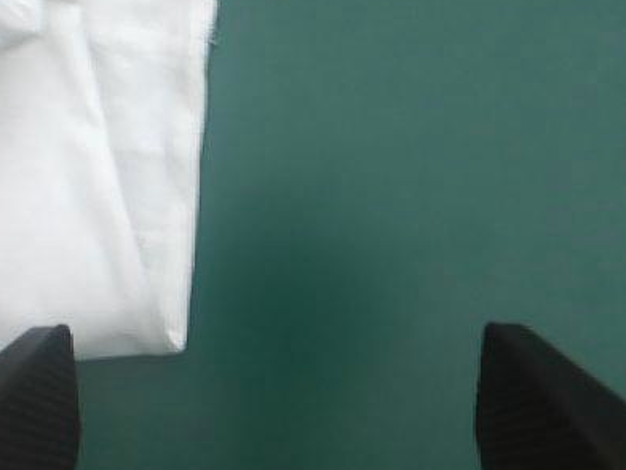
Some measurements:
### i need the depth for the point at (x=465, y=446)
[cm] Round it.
28 cm, roughly.

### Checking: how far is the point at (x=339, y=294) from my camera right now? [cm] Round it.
Around 27 cm.

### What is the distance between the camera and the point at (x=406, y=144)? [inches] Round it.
The depth is 11 in.

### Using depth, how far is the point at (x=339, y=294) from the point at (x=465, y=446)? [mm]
Somewhere around 65 mm.

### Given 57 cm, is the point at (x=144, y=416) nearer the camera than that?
Yes.

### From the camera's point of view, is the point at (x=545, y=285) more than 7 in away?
Yes.

